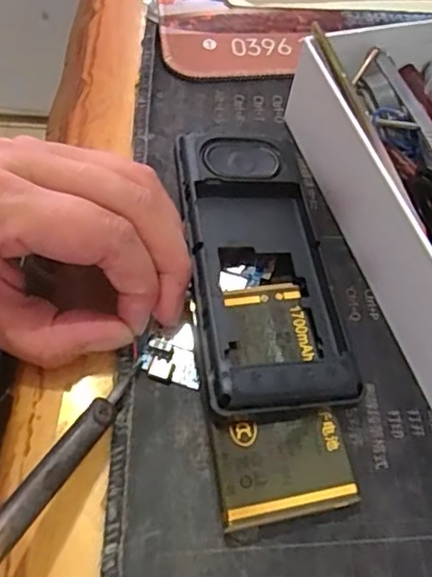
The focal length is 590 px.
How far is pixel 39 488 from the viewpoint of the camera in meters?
0.187

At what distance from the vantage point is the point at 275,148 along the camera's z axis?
0.260 m

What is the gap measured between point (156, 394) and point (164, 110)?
0.468ft

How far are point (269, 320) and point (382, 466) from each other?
0.063 m

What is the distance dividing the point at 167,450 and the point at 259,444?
32 mm

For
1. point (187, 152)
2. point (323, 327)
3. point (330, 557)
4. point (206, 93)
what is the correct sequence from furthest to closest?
1. point (206, 93)
2. point (187, 152)
3. point (323, 327)
4. point (330, 557)

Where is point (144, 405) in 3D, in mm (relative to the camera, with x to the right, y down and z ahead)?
(-25, 40, 223)

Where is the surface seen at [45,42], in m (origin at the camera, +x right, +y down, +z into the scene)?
(-0.318, -0.456, 1.061)

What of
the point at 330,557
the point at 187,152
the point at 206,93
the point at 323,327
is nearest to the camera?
the point at 330,557

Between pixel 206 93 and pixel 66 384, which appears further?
pixel 206 93

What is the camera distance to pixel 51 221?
19.2cm

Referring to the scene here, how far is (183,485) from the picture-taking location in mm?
211

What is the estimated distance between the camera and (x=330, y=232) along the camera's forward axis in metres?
0.263

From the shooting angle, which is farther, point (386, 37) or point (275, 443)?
point (386, 37)

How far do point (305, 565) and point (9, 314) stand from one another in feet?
0.419

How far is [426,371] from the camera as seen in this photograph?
224mm

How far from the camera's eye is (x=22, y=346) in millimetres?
215

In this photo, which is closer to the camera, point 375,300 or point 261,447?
point 261,447

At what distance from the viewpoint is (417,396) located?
9.00 inches

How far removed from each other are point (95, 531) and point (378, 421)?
0.336 feet

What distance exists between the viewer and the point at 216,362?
0.205 m

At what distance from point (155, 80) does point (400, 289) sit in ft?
0.535

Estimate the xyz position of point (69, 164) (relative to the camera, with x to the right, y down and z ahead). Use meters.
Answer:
(-0.051, -0.044, 0.205)
